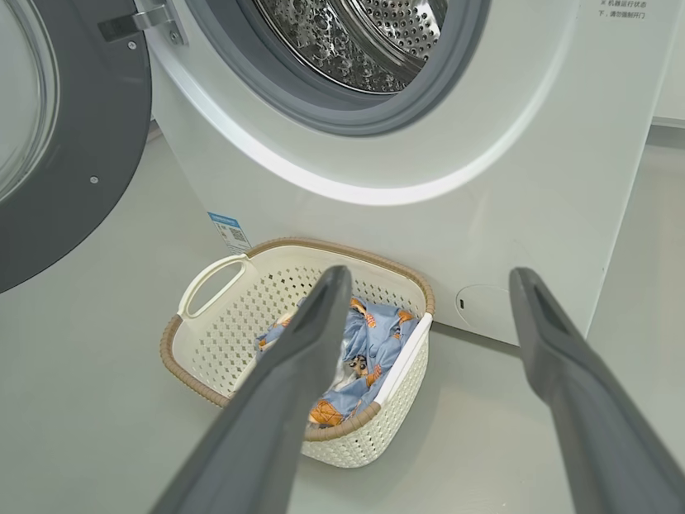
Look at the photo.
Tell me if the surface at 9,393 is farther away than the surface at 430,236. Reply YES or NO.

YES

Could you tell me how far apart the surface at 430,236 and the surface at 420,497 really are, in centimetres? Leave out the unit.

26.7

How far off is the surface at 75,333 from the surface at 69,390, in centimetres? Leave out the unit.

11.4

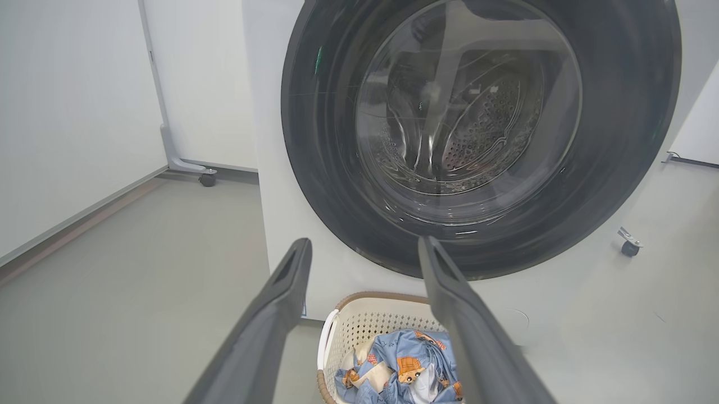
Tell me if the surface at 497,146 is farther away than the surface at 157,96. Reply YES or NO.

NO

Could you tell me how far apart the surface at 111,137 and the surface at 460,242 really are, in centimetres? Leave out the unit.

96.9

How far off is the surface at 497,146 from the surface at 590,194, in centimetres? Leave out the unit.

12.8

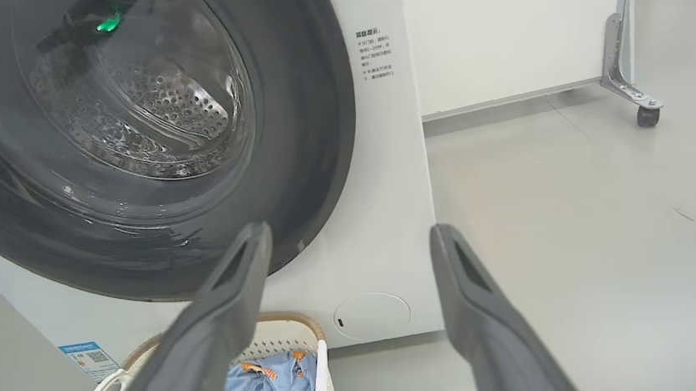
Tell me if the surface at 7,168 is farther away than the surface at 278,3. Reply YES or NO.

YES

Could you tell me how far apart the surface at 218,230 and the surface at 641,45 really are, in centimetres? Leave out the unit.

143.4

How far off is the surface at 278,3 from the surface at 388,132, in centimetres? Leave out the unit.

15.2

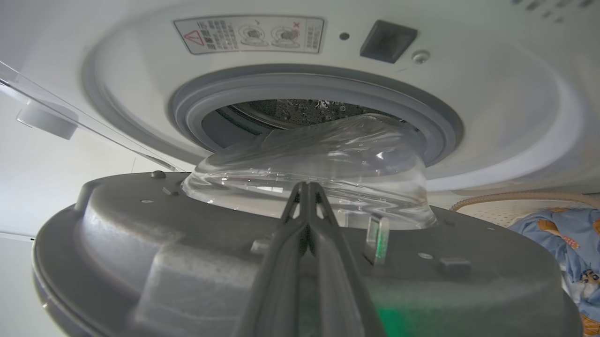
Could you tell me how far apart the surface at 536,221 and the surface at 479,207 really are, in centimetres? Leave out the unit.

7.4

